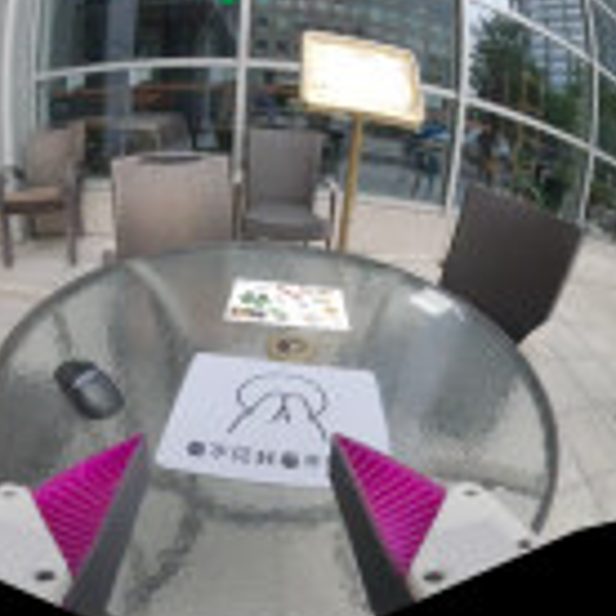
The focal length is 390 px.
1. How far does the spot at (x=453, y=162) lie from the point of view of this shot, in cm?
Close to 297.3 cm.
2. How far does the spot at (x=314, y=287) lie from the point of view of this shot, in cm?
Close to 80.6 cm.
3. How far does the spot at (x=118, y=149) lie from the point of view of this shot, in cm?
Close to 282.6 cm.
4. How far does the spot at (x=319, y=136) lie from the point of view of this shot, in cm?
Close to 258.9 cm.
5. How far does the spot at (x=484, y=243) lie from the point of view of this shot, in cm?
Close to 134.6 cm.
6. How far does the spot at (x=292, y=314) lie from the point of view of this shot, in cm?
Close to 70.1 cm.
